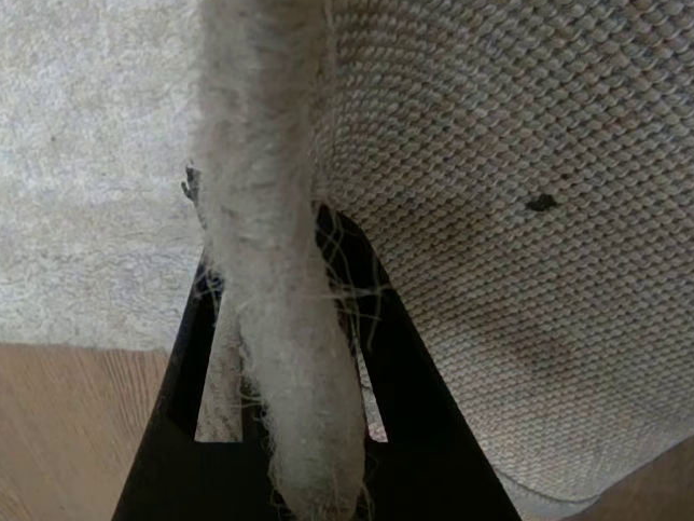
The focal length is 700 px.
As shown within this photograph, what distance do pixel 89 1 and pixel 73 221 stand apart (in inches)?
4.60

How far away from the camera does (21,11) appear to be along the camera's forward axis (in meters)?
0.262

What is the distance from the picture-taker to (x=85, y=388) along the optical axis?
17.03 inches

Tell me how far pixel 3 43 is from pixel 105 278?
134 mm

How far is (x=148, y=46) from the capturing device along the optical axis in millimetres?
271

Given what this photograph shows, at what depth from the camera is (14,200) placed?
1.077 ft

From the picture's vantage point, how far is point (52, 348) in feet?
1.337

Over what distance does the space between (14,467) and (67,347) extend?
0.179 m

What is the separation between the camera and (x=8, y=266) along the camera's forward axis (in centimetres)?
36.0

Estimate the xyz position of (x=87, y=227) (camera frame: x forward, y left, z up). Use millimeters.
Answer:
(336, 129, 17)

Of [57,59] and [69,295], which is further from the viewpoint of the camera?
[69,295]

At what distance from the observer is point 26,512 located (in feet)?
1.864

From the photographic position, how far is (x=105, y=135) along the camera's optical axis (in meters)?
0.300

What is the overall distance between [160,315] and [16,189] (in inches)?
4.02

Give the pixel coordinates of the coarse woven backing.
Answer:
(610,82)

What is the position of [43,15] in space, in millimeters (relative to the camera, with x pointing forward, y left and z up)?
(263, 120, 97)

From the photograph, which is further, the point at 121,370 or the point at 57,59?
the point at 121,370
